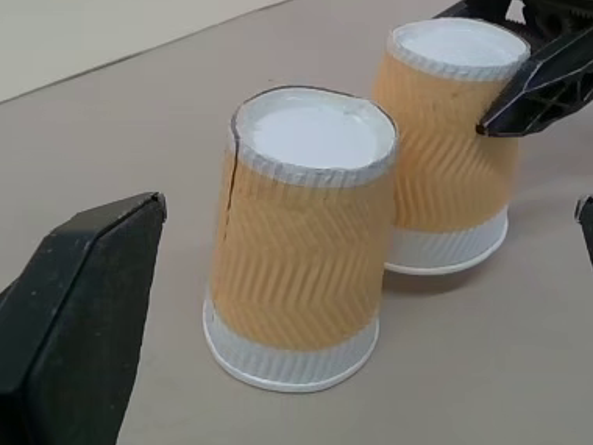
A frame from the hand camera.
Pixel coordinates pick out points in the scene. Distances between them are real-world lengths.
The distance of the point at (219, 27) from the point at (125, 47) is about 3 in.
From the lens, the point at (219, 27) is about 17 in away.
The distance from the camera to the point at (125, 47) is 15 in.
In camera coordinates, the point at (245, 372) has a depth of 8 in.
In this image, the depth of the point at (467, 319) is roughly 9 in.
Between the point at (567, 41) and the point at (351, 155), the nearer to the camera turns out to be the point at (351, 155).
